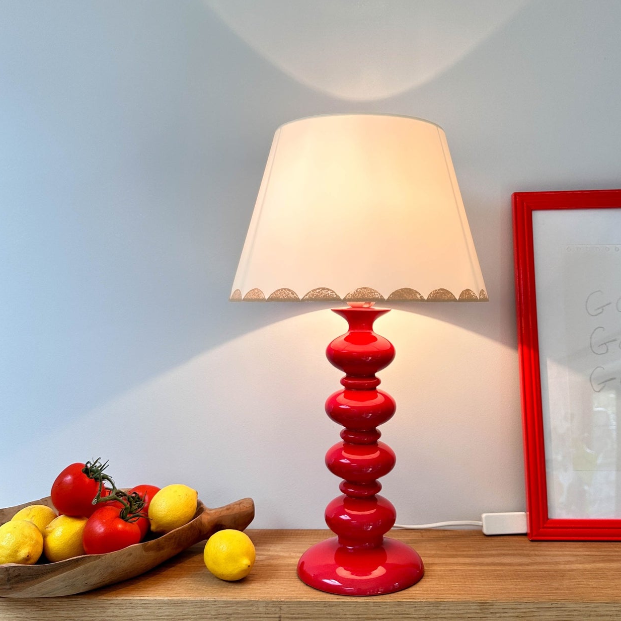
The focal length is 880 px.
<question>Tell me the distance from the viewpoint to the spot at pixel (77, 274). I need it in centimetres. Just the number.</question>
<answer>124.7</answer>
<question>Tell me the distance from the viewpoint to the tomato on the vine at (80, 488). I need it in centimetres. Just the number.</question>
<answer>101.6</answer>
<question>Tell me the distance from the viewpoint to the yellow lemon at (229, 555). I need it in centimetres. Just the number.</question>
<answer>100.5</answer>
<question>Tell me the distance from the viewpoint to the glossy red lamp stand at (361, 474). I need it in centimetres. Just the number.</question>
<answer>104.2</answer>
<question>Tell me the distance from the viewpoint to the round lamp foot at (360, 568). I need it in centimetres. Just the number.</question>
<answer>102.1</answer>
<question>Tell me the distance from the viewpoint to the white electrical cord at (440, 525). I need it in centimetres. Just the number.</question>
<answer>119.1</answer>
